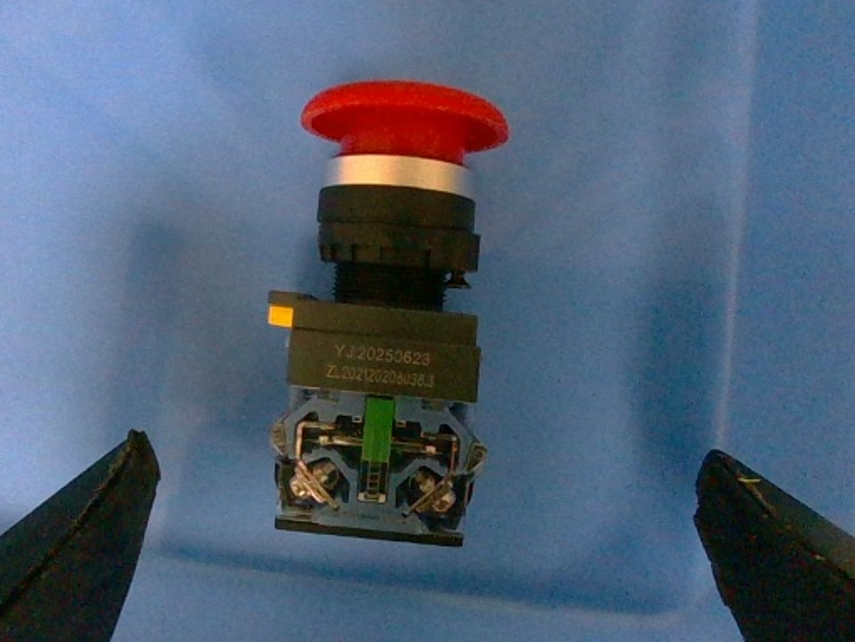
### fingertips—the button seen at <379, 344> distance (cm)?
around 1.7 cm

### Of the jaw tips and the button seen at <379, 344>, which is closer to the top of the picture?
the button seen at <379, 344>

